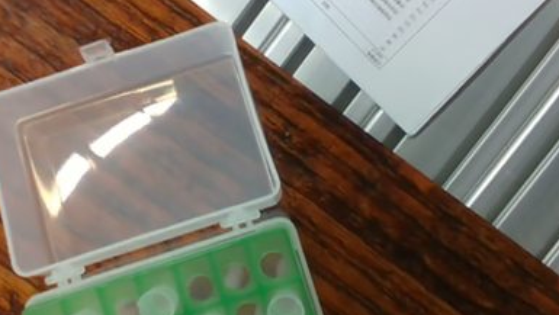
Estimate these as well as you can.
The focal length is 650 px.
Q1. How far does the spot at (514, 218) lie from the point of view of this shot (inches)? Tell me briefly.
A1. Close to 16.4 inches.

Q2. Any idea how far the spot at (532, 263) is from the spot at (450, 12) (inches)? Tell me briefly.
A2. The distance is about 6.5 inches.

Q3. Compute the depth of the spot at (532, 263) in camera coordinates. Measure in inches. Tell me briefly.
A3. Roughly 16.3 inches from the viewpoint.

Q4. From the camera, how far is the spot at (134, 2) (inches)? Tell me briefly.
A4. Estimated at 16.3 inches.

